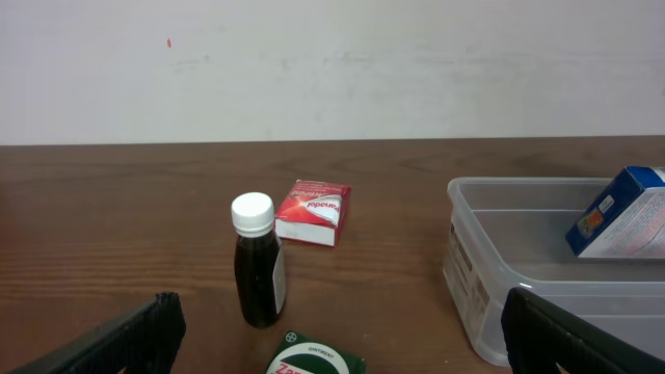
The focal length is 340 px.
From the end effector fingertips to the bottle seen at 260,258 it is 0.165 m.
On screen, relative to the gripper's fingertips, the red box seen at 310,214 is higher.
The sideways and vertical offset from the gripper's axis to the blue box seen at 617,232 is 0.243 m right and 0.089 m down.
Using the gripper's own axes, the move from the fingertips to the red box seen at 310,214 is 0.028 m left, 0.115 m down and 0.246 m forward.
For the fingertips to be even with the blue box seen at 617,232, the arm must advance 0.172 m.
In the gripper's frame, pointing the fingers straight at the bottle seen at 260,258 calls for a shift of 0.056 m left and 0.084 m down.
